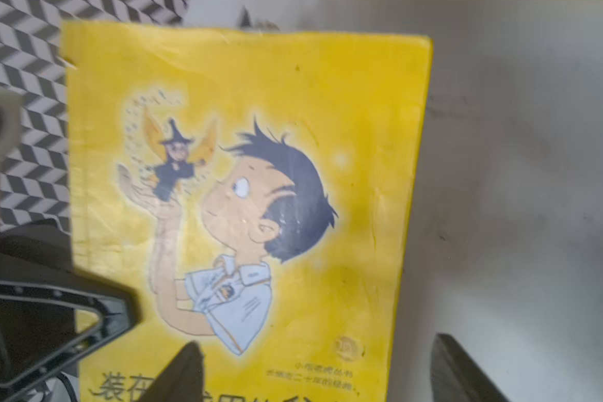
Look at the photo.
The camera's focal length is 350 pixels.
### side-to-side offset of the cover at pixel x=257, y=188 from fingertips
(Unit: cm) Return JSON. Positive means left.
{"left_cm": 0.9}

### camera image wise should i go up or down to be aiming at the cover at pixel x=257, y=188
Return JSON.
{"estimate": "up"}

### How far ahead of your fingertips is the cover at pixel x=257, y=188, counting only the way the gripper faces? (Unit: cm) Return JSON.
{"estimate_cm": 4.7}

